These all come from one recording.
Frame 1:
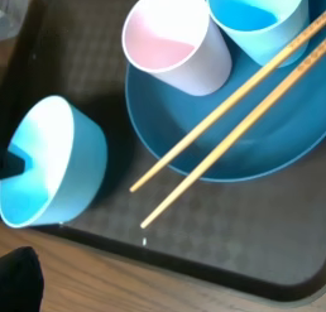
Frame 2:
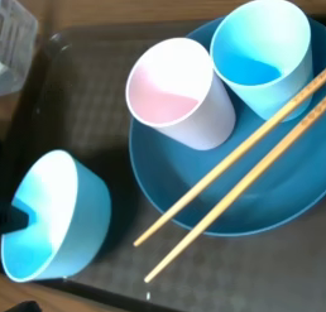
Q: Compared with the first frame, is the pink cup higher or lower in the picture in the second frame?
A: Lower.
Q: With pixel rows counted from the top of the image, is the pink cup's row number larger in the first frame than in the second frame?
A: No.
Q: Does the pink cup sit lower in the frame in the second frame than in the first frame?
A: Yes.
